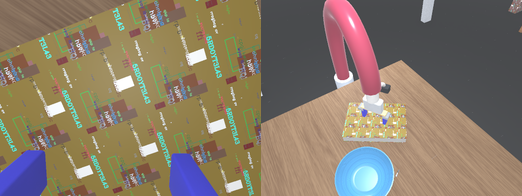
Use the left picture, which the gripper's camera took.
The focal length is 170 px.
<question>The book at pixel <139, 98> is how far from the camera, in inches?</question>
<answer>In this image, the depth of the book at pixel <139, 98> is roughly 4.7 inches.</answer>
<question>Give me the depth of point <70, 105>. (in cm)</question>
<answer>Relative to the camera, point <70, 105> sits at a depth of 11.9 centimeters.</answer>
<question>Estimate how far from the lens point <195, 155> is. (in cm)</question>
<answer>The estimated depth of point <195, 155> from the camera is 12.6 centimeters.</answer>
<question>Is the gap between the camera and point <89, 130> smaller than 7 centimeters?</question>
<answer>nope</answer>
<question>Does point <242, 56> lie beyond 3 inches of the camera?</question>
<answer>yep</answer>
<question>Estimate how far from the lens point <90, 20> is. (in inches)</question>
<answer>Relative to the camera, point <90, 20> sits at a depth of 4.3 inches.</answer>
